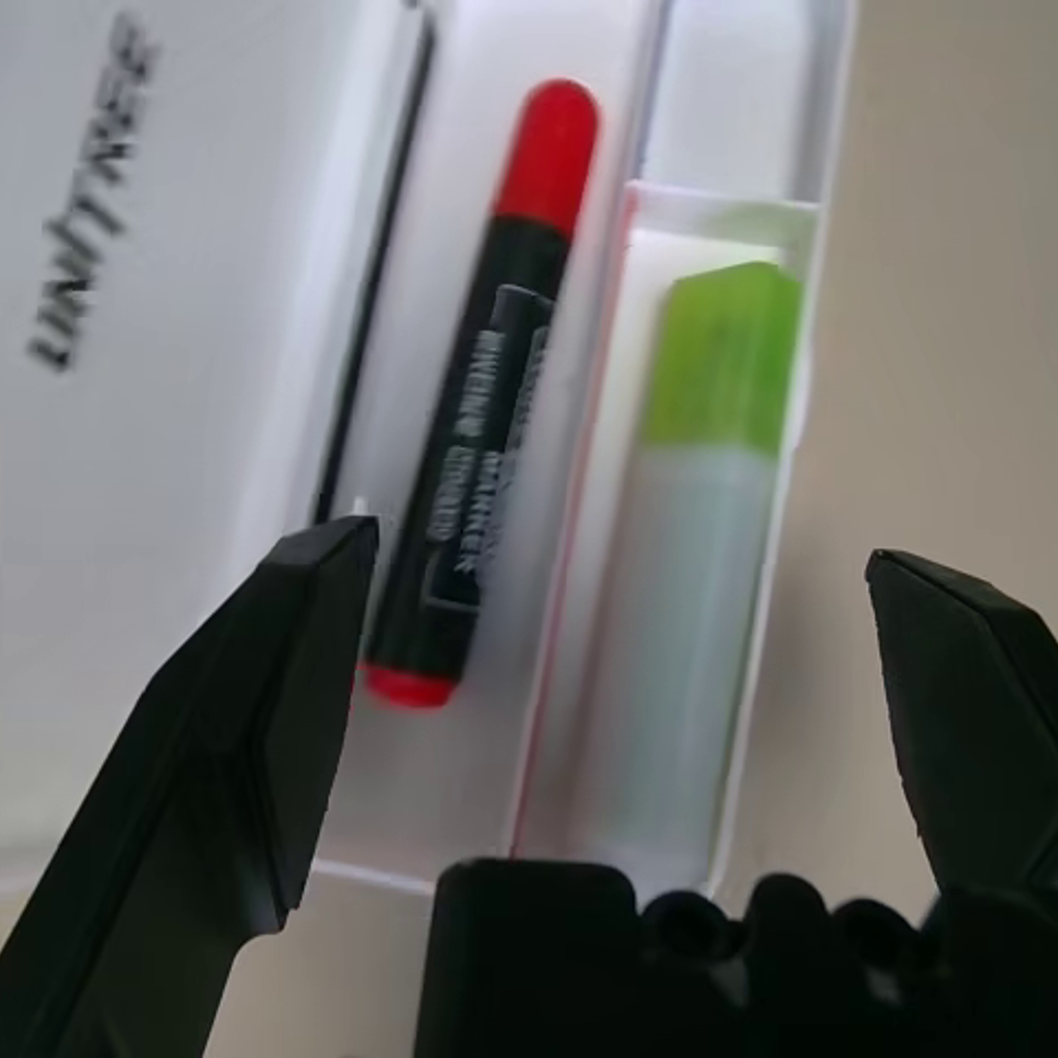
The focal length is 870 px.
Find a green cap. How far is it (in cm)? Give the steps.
Position in the image: (721, 386)
Endpoints: (657, 347), (790, 365)
Apparent span = √((790 - 657)² + (365 - 347)²) = 134 px
Real span ≈ 2.6 cm
Depth = focal length · real span / apparent span = 870 · 2.6 / 134 = 16.9 cm
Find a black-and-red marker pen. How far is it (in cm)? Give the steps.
Position in the image: (422, 633)
Endpoints: (403, 705), (567, 80)
Apparent span = √((567 - 403)² + (705 - 80)²) = 646 px
Real span ≈ 12.6 cm
Depth = focal length · real span / apparent span = 870 · 12.6 / 646 = 17.0 cm
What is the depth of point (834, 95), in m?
0.176
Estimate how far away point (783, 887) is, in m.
0.064
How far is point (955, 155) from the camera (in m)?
0.173
